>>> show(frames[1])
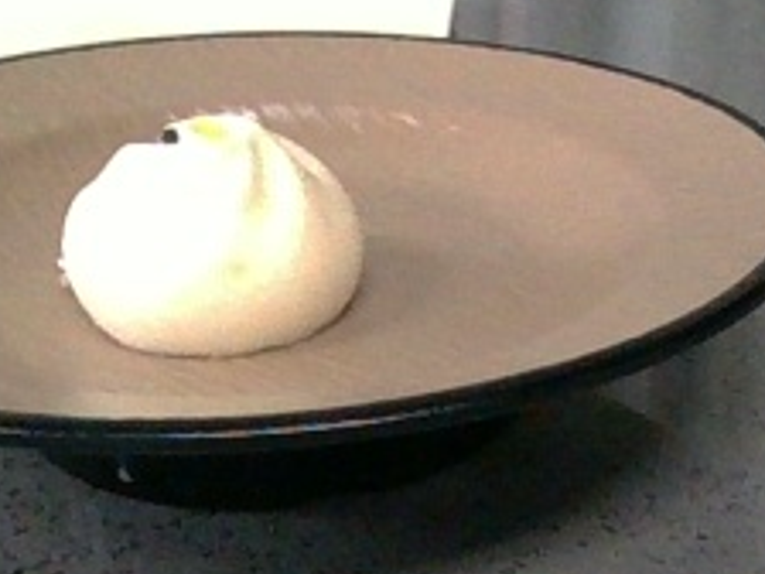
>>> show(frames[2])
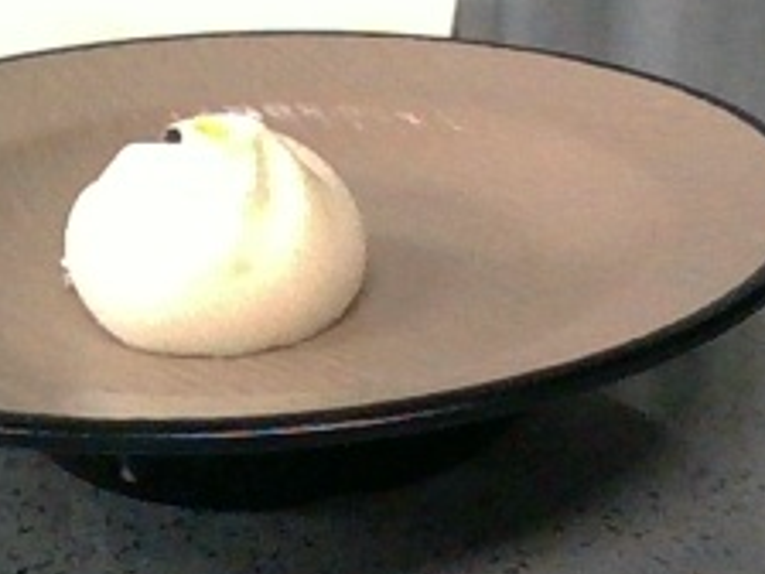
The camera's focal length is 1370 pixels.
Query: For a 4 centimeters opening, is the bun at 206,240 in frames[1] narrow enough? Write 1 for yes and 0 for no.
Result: 0
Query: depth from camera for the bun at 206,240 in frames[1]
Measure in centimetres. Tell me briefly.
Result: The depth is 24 centimeters.
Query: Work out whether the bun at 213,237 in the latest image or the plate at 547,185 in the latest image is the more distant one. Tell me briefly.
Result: The plate is the more distant one.
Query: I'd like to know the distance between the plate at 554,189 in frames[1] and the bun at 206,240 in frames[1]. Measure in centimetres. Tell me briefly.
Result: Close to 11 centimeters.
